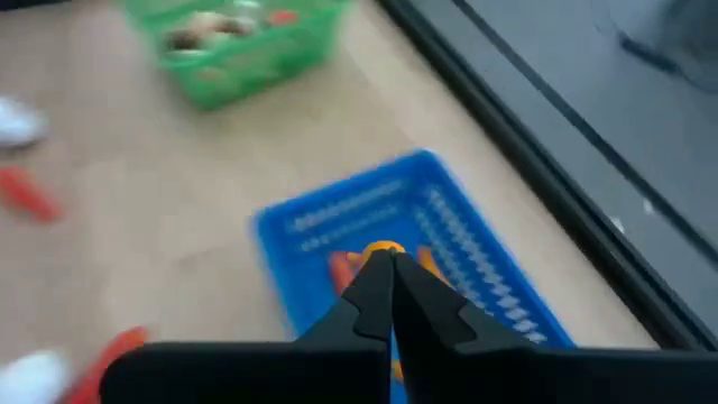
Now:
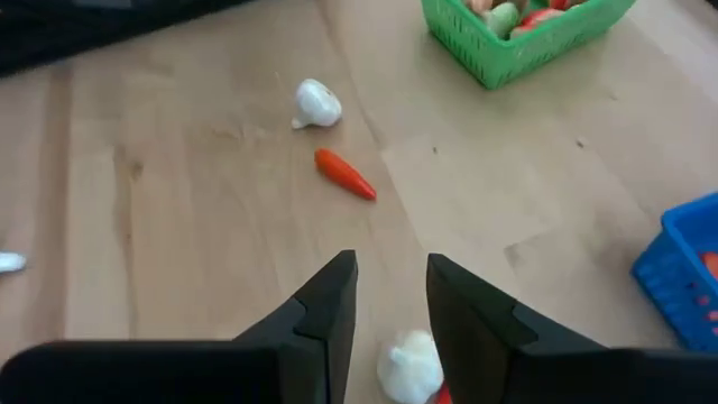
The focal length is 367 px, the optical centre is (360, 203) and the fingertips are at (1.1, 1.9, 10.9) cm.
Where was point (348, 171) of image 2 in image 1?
[34, 191]
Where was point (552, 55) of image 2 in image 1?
[266, 78]
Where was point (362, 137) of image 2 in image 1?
[60, 158]
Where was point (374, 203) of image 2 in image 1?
[57, 222]
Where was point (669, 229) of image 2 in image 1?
[256, 229]
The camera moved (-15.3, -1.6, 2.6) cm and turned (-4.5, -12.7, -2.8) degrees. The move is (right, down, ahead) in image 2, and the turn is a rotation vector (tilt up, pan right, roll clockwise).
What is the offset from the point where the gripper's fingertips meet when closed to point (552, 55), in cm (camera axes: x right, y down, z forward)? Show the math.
In image 1: (266, 78)
Lens distortion: small
Corrected for the turn = (266, 78) rotated by (4.5, 12.7, 2.8) degrees = (355, 47)
Shift in x = 355 - 552 = -197 px
Pixels from centre = 355 - 360 = -5 px
Depth = (focal length * move right - pixels from centre * move ahead) / shift = (367 * (-15.3) - (-5) * 2.6) / (-197) = (-5615.1 - (-13)) / (-197) = -5602.1 / (-197) = 28.4 cm
Right of the camera ≈ 15.0 cm
Down from the camera ≈ -11.6 cm
Offset = (right, down, depth) - fingertips = (15.0, -11.6, 28.4) - (1.1, 1.9, 10.9) = (13.9, -13.5, 17.5) cm
Between the fingers? no
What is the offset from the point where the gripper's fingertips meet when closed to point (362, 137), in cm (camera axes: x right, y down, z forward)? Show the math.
In image 1: (60, 158)
Lens distortion: small
Corrected for the turn = (60, 158) rotated by (4.5, 12.7, 2.8) degrees = (176, 125)
Shift in x = 176 - 362 = -186 px
Pixels from centre = 176 - 360 = -184 px
Depth = (focal length * move right - pixels from centre * move ahead) / shift = (367 * (-15.3) - (-184) * 2.6) / (-186) = (-5615.1 - (-478.4)) / (-186) = -5136.7 / (-186) = 27.6 cm
Right of the camera = (x - centre x) * depth / focal length = (362 - 360) * 27.6 / 367 = 0.2 cm
Down from the camera = (y - centre y) * depth / focal length = (137 - 203) * 27.6 / 367 = -5.0 cm
Offset = (right, down, depth) - fingertips = (0.2, -5.0, 27.6) - (1.1, 1.9, 10.9) = (-0.9, -6.9, 16.7) cm
Between the fingers? no
